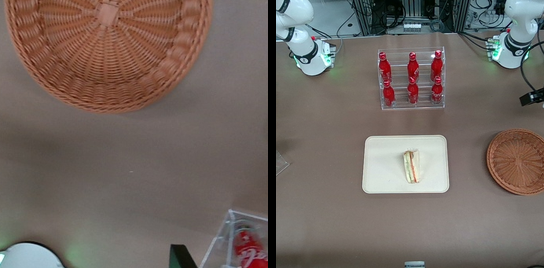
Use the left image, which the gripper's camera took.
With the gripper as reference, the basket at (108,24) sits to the right.
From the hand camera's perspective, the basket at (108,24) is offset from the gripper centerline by 194mm up.
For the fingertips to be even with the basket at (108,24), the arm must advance 344mm.
